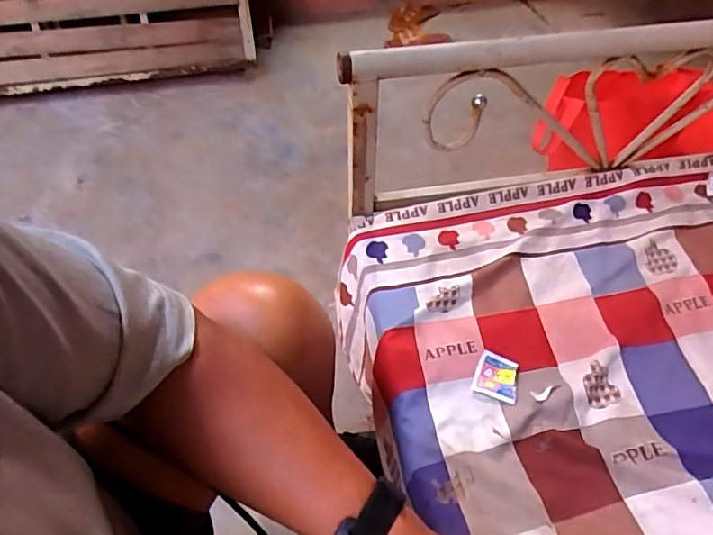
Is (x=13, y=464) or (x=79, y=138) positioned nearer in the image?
(x=13, y=464)

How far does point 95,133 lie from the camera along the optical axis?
1289mm

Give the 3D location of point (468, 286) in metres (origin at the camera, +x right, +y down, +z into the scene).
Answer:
(0.132, 0.023, 0.612)

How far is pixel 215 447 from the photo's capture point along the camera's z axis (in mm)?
349

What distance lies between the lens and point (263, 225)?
1149 mm

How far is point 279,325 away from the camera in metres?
0.430

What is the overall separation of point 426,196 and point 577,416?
1.096 feet

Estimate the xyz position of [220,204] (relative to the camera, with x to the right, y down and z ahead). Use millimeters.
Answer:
(-310, -142, 1183)

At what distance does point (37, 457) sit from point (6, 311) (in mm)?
73

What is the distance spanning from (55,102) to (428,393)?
1259mm

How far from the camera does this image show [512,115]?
4.361 ft

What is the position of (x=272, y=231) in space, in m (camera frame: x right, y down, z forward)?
(-0.183, -0.079, 1.132)

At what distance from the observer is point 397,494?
34.5cm

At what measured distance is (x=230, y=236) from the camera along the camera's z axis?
3.755ft

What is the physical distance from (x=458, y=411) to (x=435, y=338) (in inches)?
3.44

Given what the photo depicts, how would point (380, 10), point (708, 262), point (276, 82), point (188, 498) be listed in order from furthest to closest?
point (380, 10) → point (276, 82) → point (708, 262) → point (188, 498)

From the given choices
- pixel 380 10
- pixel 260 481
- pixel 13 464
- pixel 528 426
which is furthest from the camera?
pixel 380 10

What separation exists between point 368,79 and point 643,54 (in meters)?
0.337

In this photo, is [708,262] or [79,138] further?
[79,138]

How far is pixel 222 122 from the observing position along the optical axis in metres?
1.302

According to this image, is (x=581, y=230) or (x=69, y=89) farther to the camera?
(x=69, y=89)

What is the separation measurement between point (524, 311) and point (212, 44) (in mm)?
1094

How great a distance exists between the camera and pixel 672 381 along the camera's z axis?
54.1 centimetres
